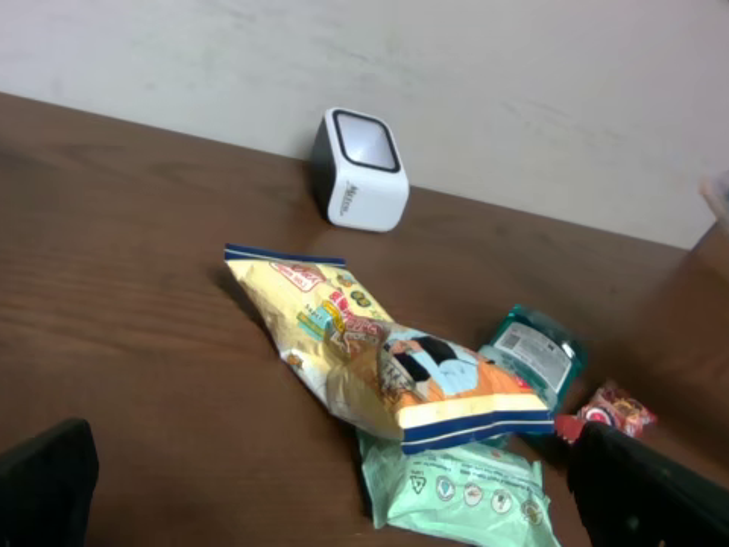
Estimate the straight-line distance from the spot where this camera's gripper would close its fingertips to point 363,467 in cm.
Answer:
20.0

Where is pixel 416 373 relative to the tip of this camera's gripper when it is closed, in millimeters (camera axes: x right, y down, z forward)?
(34, 17, 160)

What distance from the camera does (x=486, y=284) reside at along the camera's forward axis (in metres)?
0.546

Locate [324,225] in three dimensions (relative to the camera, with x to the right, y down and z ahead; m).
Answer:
(-0.043, -0.049, 0.508)

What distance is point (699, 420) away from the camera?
0.493m

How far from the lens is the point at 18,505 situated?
0.229 ft

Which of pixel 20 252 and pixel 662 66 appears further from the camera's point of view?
pixel 662 66

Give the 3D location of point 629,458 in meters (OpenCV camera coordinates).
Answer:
(0.042, 0.029, 0.081)

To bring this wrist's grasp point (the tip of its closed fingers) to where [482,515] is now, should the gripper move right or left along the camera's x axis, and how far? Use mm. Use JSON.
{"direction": "right", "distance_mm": 70}

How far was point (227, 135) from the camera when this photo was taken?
572 millimetres

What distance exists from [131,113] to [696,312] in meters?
0.792

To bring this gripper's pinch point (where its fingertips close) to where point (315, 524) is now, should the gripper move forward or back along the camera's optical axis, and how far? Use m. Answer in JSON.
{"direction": "forward", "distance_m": 0.157}

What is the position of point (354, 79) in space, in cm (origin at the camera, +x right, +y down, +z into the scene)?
(-1.3, -22.9, 58.2)

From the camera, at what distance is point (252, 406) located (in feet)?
0.967

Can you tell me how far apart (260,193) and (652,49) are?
57.5 cm

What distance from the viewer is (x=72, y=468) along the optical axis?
84mm

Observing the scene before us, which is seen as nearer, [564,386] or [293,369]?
[293,369]

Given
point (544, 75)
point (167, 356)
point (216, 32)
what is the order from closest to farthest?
point (167, 356), point (216, 32), point (544, 75)

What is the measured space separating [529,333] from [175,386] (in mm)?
281

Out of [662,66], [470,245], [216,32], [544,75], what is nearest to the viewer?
[216,32]

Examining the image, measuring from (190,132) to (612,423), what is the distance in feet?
1.661

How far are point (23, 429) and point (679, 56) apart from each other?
0.863m

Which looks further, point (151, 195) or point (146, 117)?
point (146, 117)

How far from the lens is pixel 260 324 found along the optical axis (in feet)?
1.162

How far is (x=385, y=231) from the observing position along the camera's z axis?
546 millimetres

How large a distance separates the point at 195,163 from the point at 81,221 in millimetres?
168

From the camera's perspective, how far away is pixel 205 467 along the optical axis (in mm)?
252
